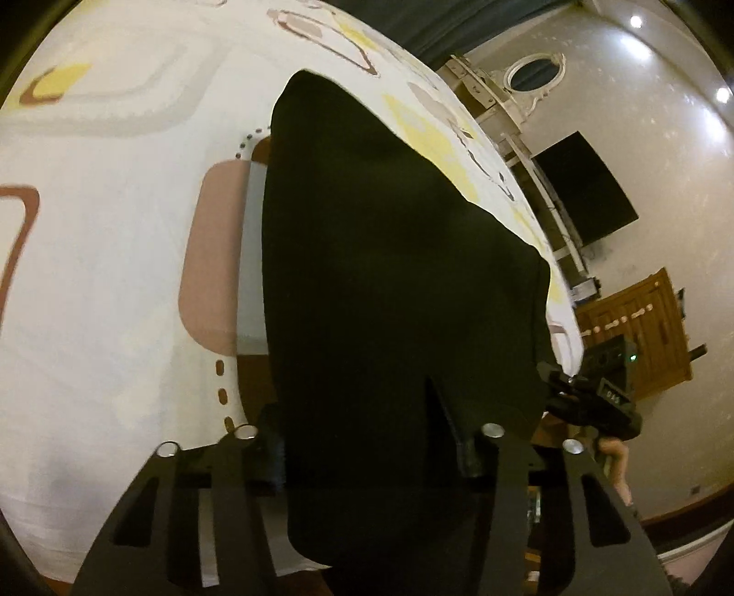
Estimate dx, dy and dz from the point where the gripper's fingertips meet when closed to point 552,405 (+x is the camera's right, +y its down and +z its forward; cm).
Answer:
(22.4, 8.8, 14.4)

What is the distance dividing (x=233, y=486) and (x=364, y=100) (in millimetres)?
402

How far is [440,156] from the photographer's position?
0.389m

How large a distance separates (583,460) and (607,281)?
2075mm

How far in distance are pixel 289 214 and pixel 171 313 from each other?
0.218ft

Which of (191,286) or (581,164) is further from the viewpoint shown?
(581,164)

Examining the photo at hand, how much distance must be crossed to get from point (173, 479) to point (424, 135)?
486mm

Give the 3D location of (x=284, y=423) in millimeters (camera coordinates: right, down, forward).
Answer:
(-29, 40, 85)

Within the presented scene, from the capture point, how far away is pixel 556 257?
4.850 feet

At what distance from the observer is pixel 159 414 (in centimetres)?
7.5

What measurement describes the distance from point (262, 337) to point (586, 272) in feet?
6.265

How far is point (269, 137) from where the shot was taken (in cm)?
16.3

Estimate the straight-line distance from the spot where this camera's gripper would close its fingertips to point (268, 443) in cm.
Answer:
6.6

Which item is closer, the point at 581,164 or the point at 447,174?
the point at 447,174

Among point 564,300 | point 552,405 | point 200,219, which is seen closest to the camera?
point 200,219

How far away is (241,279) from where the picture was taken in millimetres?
118

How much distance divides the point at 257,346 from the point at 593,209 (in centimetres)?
209.9

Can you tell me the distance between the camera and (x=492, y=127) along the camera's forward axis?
1.854m

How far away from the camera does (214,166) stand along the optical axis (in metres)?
0.128

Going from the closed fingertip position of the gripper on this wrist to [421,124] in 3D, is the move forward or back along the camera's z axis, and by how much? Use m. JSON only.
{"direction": "forward", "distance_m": 0.283}

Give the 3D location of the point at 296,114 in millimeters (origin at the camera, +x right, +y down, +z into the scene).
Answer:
(-41, -108, 128)

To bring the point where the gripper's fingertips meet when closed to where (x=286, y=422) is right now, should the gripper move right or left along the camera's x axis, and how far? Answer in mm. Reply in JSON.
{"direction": "left", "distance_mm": 28}

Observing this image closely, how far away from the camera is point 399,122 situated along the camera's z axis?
0.343 metres

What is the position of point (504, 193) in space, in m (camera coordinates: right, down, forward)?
(0.348, -0.289, 0.618)

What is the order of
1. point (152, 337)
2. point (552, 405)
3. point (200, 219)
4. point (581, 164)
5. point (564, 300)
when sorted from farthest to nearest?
1. point (581, 164)
2. point (564, 300)
3. point (552, 405)
4. point (200, 219)
5. point (152, 337)

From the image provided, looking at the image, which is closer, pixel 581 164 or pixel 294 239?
pixel 294 239

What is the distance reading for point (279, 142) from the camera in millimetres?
127
